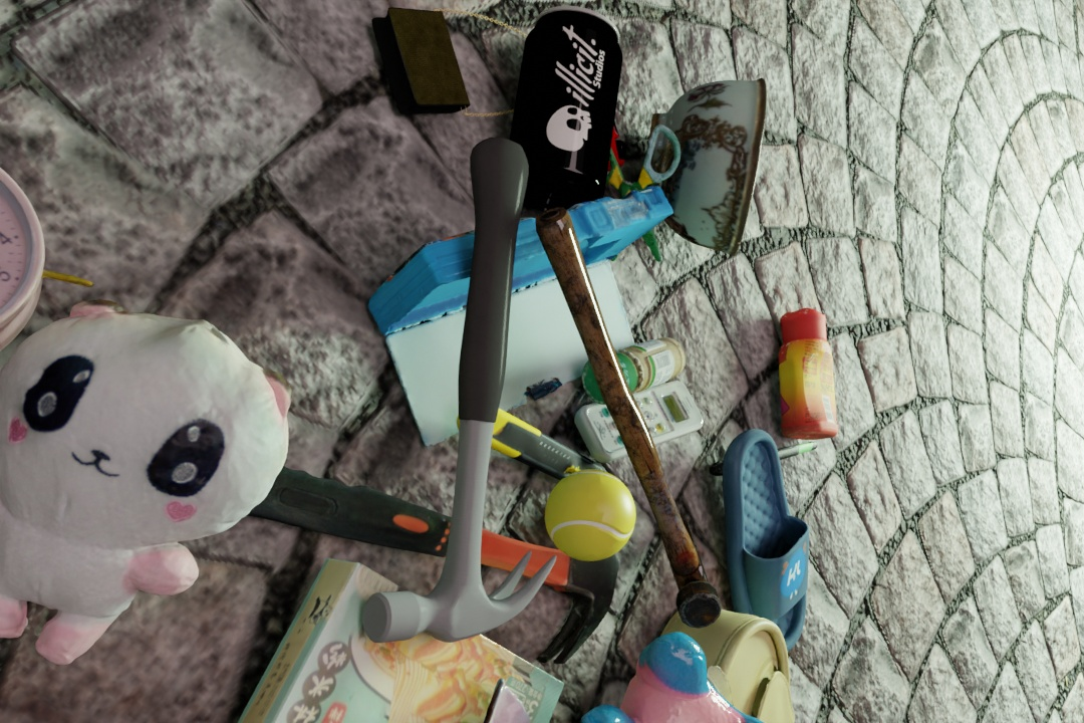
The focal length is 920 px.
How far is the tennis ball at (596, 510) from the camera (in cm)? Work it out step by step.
Edges: (544, 515), (636, 515)
Real size parallel to the image plane ≈ 6.6 cm
Apparent size = 636 − 544 = 92 px
Depth = focal length × real size / apparent size = 920 × 6.6 / 92 = 66.0 cm
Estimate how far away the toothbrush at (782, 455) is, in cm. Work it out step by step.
Edges: (708, 471), (816, 442)
Real size parallel to the image plane ≈ 11.1 cm
Apparent size = √((816 − 708)² + (471 − 442)²) = 112 px
Depth = focal length × real size / apparent size = 920 × 11.1 / 112 = 91.2 cm
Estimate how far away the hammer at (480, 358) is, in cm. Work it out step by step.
Edges: (515, 142), (394, 641)
Real size parallel to the image plane ≈ 32.1 cm
Apparent size = √((515 − 394)² + (641 − 142)²) = 513 px
Depth = focal length × real size / apparent size = 920 × 32.1 / 513 = 57.6 cm
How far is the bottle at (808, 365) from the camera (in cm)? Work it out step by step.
Edges: (804, 307), (810, 439)
Real size parallel to the image plane ≈ 13.7 cm
Apparent size = √((810 − 804)² + (439 − 307)²) = 132 px
Depth = focal length × real size / apparent size = 920 × 13.7 / 132 = 95.5 cm
